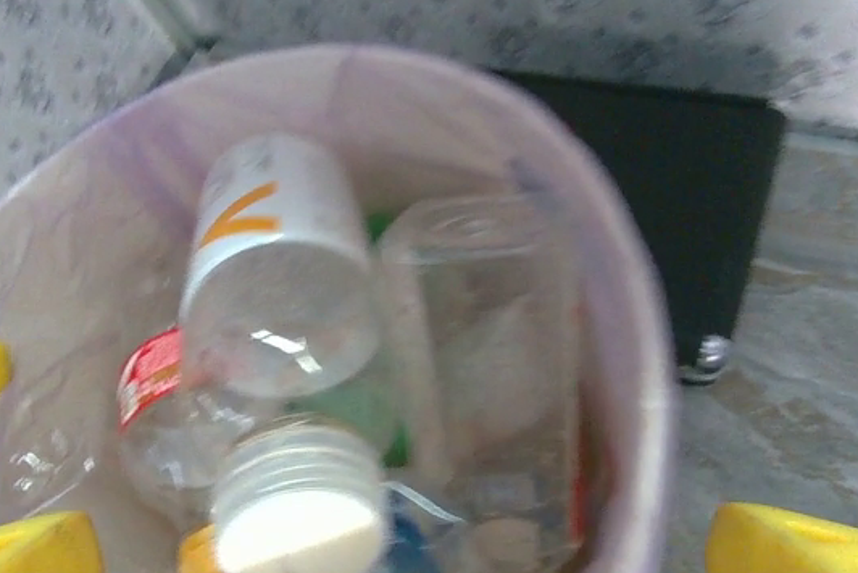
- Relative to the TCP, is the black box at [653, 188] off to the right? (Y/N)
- Y
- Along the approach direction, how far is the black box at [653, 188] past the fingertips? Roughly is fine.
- 35 centimetres
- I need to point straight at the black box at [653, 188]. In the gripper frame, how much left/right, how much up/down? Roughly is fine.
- right by 18 centimetres, down by 4 centimetres
